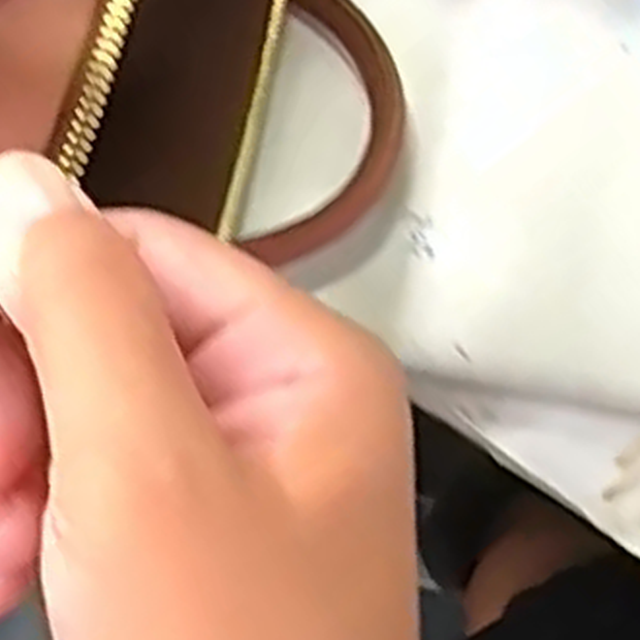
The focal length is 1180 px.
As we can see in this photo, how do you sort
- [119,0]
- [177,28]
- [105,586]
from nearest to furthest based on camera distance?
[105,586] → [119,0] → [177,28]

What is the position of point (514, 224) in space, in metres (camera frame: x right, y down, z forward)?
(0.056, -0.028, 0.343)

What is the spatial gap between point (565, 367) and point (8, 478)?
0.18m

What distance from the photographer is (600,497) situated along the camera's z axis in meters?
0.35

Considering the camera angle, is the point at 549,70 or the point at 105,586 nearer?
the point at 105,586

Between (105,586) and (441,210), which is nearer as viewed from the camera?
(105,586)

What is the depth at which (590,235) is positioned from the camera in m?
0.34

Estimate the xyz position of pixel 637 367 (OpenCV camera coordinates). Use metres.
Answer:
(0.087, 0.013, 0.329)

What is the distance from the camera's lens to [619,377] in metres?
0.33

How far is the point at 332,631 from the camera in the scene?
172 mm

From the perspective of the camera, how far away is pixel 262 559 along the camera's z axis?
16.8 centimetres

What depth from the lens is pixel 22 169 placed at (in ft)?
0.64

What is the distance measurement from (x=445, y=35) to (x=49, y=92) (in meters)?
0.19

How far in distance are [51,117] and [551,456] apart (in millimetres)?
199

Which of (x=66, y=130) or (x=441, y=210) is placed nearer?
(x=66, y=130)

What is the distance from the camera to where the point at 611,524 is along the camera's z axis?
34.7 centimetres

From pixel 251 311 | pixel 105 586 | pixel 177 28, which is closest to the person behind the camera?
pixel 105 586

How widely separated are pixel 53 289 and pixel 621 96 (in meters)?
0.23

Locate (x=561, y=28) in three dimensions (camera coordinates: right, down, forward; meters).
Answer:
(0.074, -0.089, 0.366)

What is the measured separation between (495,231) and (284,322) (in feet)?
0.52

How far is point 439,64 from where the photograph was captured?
363 millimetres

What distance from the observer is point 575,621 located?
49.2 centimetres

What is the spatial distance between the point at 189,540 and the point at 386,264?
0.607ft
